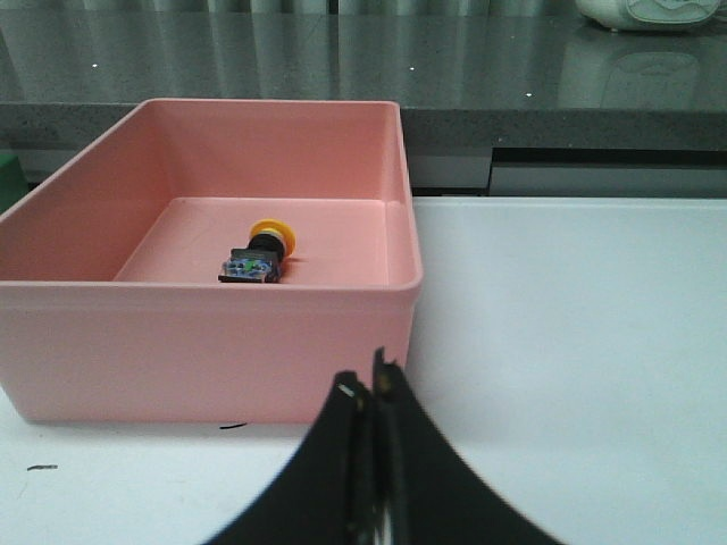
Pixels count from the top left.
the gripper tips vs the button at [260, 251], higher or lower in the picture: lower
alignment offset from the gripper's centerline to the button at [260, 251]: left by 3 inches; down by 3 inches
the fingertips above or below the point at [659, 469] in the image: above
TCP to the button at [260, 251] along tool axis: 12 inches
